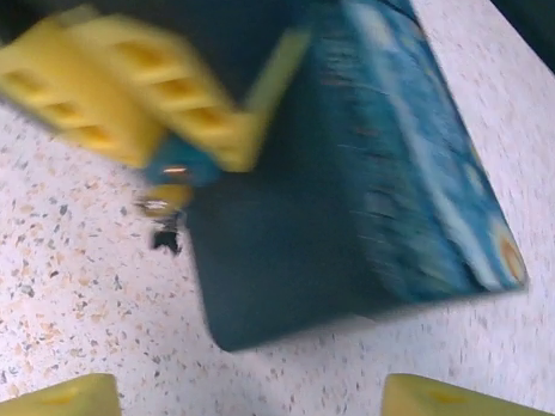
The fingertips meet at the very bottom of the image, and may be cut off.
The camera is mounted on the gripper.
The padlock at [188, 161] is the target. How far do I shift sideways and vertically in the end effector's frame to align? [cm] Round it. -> The gripper should go 2 centimetres to the left and 3 centimetres up.
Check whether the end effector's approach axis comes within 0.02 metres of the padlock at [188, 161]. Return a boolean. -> False
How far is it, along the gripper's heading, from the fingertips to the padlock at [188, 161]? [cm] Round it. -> Something like 5 centimetres.
